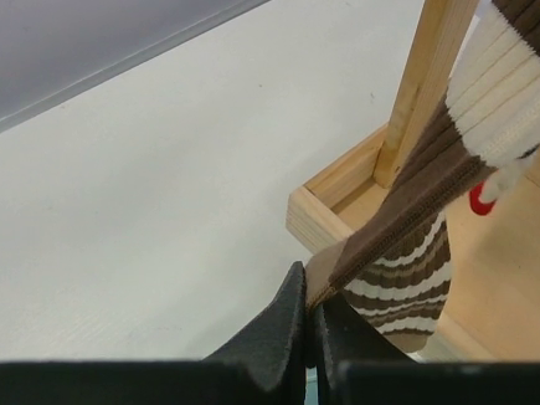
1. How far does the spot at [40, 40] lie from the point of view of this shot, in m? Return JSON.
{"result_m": 0.528}
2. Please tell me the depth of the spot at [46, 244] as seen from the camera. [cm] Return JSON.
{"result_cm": 41.7}
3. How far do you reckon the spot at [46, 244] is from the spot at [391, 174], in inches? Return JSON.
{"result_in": 11.9}
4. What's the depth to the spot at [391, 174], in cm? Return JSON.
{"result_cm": 43.6}
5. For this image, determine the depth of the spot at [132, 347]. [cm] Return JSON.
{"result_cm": 37.1}
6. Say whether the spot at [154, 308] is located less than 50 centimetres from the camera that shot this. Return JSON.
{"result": true}
